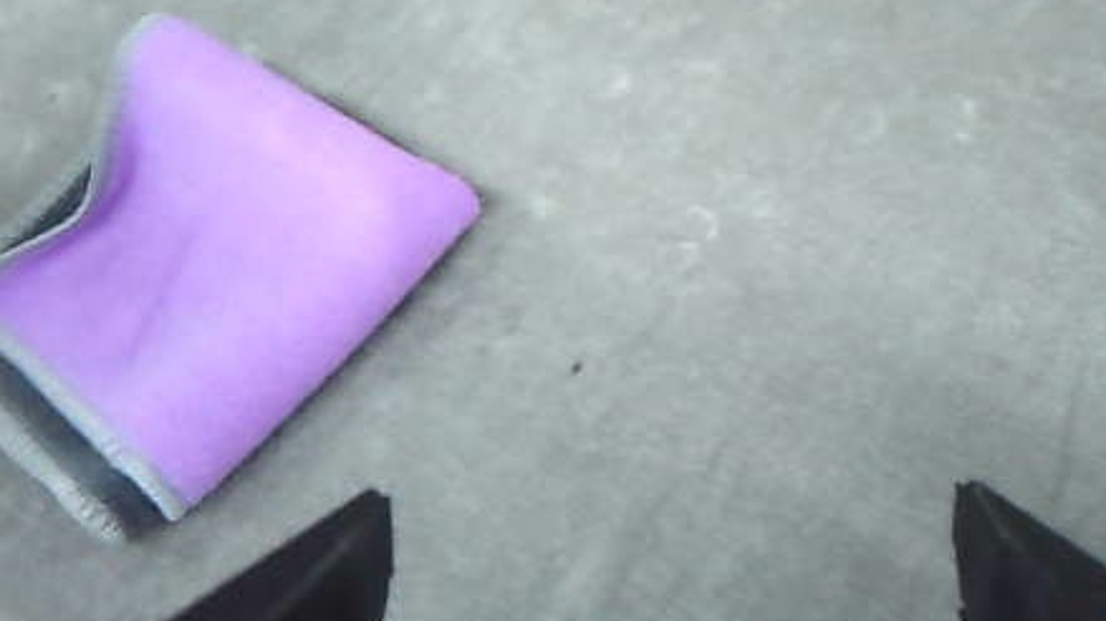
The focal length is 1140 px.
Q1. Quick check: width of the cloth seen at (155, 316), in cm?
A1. The breadth of the cloth seen at (155, 316) is about 12.7 centimetres.

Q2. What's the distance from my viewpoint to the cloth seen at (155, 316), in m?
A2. The cloth seen at (155, 316) is at a depth of 0.318 metres.

